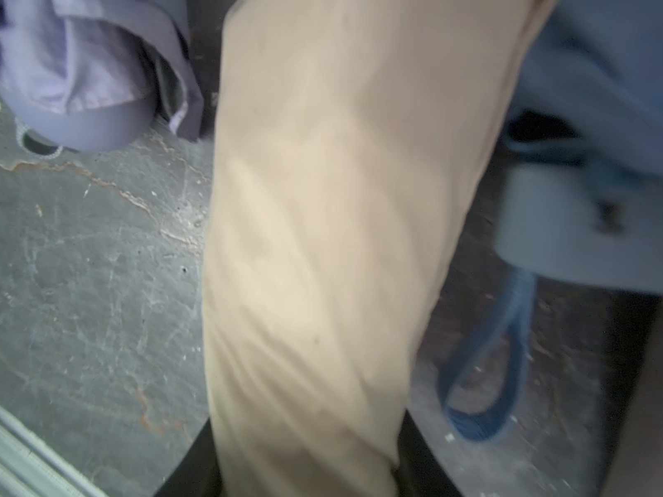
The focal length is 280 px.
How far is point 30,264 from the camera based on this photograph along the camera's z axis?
4.93 inches

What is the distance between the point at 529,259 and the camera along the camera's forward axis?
0.240 ft

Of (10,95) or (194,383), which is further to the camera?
(194,383)

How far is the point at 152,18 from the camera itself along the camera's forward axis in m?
0.066

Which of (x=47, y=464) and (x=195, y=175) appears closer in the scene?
(x=195, y=175)

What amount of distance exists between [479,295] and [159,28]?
0.436 feet

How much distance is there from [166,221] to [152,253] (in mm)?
17

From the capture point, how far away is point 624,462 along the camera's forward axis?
11.8cm

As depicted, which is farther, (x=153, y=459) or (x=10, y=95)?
(x=153, y=459)

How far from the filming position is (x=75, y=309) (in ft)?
0.424

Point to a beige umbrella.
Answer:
(323,258)

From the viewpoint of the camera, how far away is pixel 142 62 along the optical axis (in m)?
0.071

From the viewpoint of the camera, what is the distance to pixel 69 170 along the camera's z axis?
113 mm

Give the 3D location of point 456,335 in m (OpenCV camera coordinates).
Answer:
(0.049, 0.032, 0.119)

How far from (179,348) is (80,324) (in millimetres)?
56

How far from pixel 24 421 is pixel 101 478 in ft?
0.187

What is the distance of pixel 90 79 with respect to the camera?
0.063 m

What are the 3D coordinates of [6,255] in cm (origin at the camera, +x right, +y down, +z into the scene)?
(-16.8, 0.4, 12.5)
